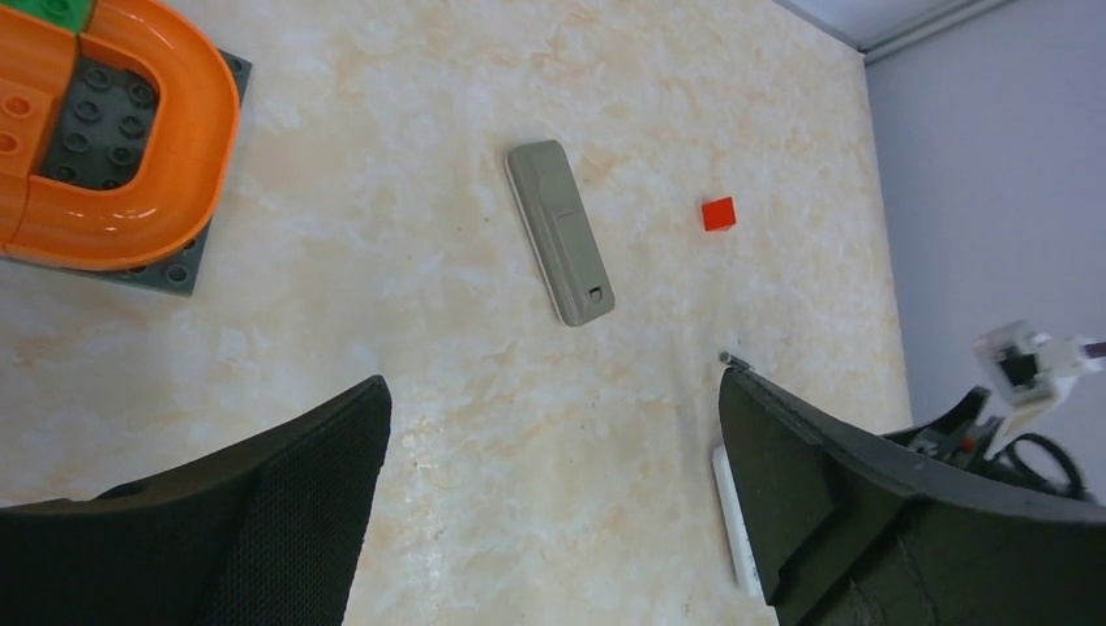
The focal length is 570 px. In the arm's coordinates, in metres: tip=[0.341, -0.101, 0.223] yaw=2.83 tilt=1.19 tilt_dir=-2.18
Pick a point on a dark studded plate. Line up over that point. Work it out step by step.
Dark studded plate: pixel (118, 144)
Where the gripper would land: (339, 412)
Offset right in the picture ≈ -0.115 m
Offset up in the picture ≈ 0.116 m
Picture right, in the arm's axes = (cos(yaw), sin(yaw)) = (cos(2.83), sin(2.83)) = (-0.952, 0.307)
Picture up, in the arm's axes = (-sin(yaw), cos(yaw)) = (-0.307, -0.952)
Move = offset right × picture right + offset up × picture up = -0.115 × (-0.952, 0.307) + 0.116 × (-0.307, -0.952) = (0.074, -0.146) m
Target = tip + move = (0.341, -0.101) + (0.074, -0.146) = (0.415, -0.247) m
Distance to move = √(0.074² + (-0.146)²) = 0.164 m
Lined up to begin with (within 0.02 m)? 0.164 ≥ 0.02, so no
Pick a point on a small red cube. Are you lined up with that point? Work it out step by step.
Small red cube: pixel (717, 211)
Where the gripper would land: (339, 412)
Offset right in the picture ≈ 0.314 m
Offset up in the picture ≈ 0.193 m
Picture right, in the arm's axes = (cos(yaw), sin(yaw)) = (cos(2.83), sin(2.83)) = (-0.952, 0.307)
Picture up, in the arm's axes = (-sin(yaw), cos(yaw)) = (-0.307, -0.952)
Move = offset right × picture right + offset up × picture up = 0.314 × (-0.952, 0.307) + 0.193 × (-0.307, -0.952) = (-0.358, -0.087) m
Target = tip + move = (0.341, -0.101) + (-0.358, -0.087) = (-0.017, -0.188) m
Distance to move = √((-0.358)² + (-0.087)²) = 0.368 m
Lined up (within 0.02 m)? 0.368 ≥ 0.02, so no
